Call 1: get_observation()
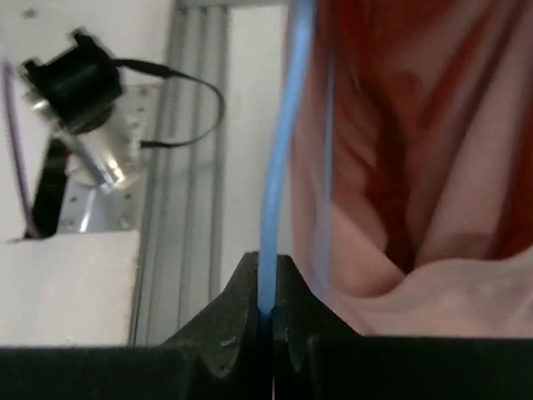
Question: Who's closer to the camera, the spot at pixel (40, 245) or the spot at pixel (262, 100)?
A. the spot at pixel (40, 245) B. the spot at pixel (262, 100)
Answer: A

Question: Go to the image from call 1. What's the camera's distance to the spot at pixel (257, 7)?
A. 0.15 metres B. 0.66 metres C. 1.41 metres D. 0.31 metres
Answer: B

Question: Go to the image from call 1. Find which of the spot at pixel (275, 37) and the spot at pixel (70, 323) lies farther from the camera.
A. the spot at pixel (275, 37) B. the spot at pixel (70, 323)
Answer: A

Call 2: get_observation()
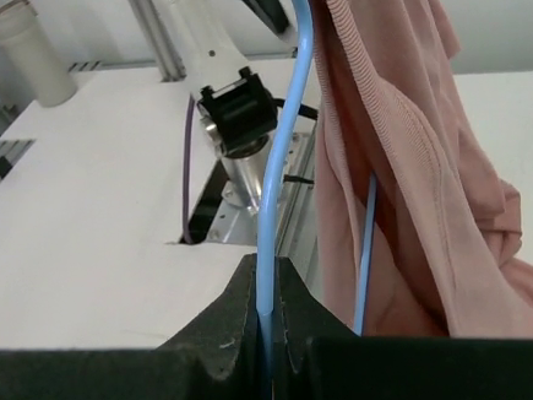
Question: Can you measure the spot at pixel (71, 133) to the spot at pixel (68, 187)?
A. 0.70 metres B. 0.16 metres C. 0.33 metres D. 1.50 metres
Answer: B

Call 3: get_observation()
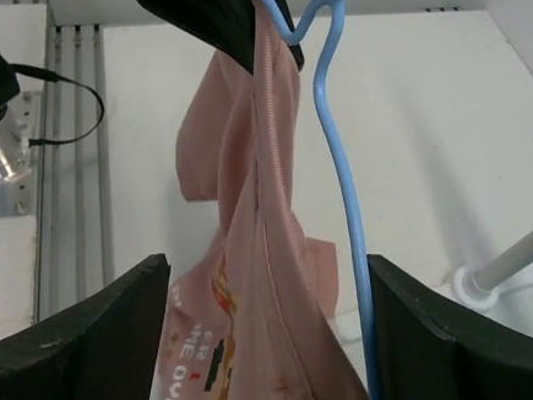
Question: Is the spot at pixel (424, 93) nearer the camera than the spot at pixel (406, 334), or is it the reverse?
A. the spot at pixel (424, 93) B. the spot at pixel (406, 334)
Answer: B

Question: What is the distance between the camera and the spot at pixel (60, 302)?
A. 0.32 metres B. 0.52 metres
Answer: B

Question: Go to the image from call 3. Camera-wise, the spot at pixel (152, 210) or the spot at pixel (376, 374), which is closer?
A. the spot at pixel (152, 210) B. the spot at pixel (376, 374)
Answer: B

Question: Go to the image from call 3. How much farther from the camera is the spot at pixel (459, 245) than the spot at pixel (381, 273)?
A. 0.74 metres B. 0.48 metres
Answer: B

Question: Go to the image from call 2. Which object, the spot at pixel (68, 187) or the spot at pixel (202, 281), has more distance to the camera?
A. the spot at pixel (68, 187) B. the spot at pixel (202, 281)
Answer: A

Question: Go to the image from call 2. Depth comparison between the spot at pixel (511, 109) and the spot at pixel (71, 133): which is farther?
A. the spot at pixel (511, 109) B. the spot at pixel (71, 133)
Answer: B

